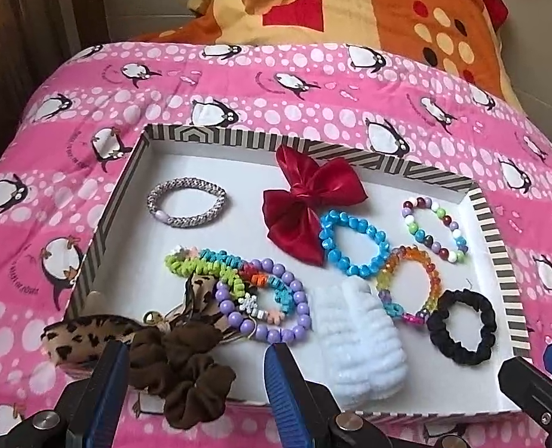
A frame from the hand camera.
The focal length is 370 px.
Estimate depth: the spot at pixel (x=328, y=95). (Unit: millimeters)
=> 420
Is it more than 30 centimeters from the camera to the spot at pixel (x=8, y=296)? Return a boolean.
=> false
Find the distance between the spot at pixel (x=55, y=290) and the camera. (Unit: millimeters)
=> 228
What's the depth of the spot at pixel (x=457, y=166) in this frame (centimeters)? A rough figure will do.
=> 40
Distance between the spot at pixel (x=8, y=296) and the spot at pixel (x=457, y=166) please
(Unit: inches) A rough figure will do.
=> 19
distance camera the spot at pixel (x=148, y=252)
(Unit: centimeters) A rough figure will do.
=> 26
